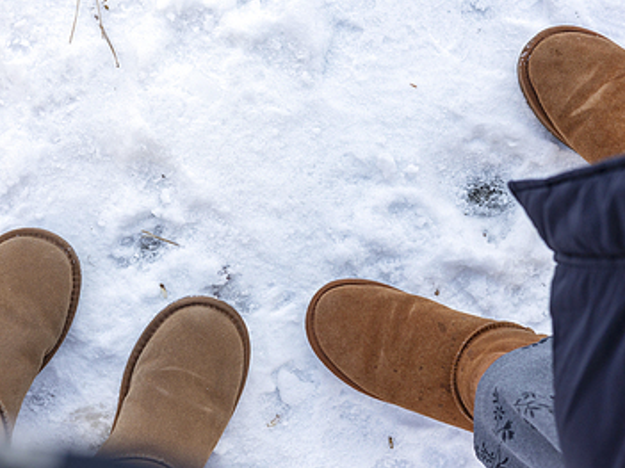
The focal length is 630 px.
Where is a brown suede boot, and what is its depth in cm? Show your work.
Location: (408, 347)
Edges: (305, 319), (538, 340)
Size in pixels = sqrt((538 - 305)^2 + (340 - 319)^2) = 234 px
True size ≈ 19.9 cm
Depth = focal length * true size / size in pixels = 630 * 19.9 / 234 = 53.6 cm
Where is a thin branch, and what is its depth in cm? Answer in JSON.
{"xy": [98, 11], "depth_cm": 53.9}
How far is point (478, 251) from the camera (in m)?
0.553
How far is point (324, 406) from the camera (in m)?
0.552
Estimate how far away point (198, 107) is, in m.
0.541
